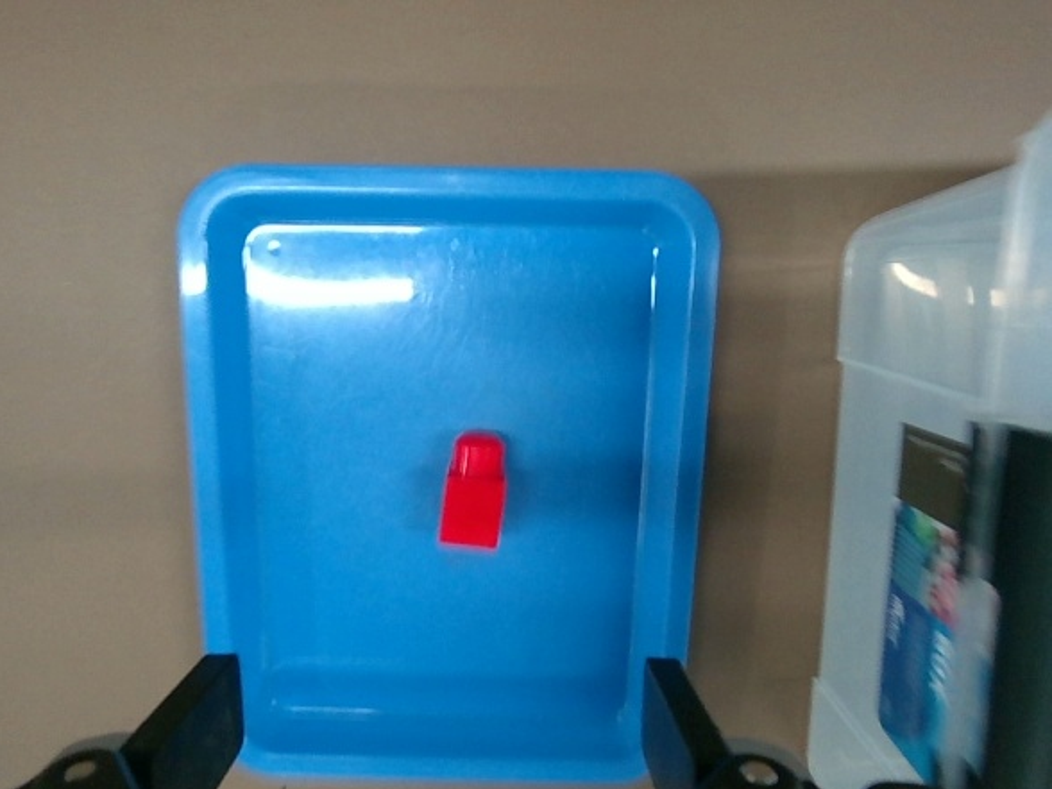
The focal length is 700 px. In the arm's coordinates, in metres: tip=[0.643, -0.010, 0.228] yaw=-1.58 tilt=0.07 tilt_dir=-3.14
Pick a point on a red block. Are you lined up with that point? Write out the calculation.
Red block: pixel (476, 492)
Spot straight below the gripper: (464, 500)
Gap right in the picture: about 0.006 m
Gap up in the picture: about 0.003 m
Picture right, in the arm's axes = (cos(yaw), sin(yaw)) = (cos(-1.58), sin(-1.58)) = (-0.009, -1.000)
Picture up, in the arm's axes = (-sin(yaw), cos(yaw)) = (1.000, -0.009)
Move = gap right * picture right + gap up * picture up = 0.006 * (-0.009, -1.000) + 0.003 * (1.000, -0.009) = (0.003, -0.006) m
Goal = tip + move = (0.643, -0.010) + (0.003, -0.006) = (0.646, -0.016) m
Length of the move = sqrt(0.003^2 + (-0.006)^2) = 0.007 m
Lined up (within 0.02 m)? 0.007 < 0.02, so yes
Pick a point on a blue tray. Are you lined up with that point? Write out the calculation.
Blue tray: pixel (337, 394)
Spot straight below the gripper: (464, 500)
Gap right in the picture: about -0.069 m
Gap up in the picture: about 0.051 m
Picture right, in the arm's axes = (cos(yaw), sin(yaw)) = (cos(-1.58), sin(-1.58)) = (-0.009, -1.000)
Picture up, in the arm's axes = (-sin(yaw), cos(yaw)) = (1.000, -0.009)
Move = gap right * picture right + gap up * picture up = -0.069 * (-0.009, -1.000) + 0.051 * (1.000, -0.009) = (0.052, 0.069) m
Goal = tip + move = (0.643, -0.010) + (0.052, 0.069) = (0.695, 0.059) m
Length of the move = sqrt(0.052^2 + 0.069^2) = 0.086 m
Lined up (within 0.02 m)? 0.086 >= 0.02, so no
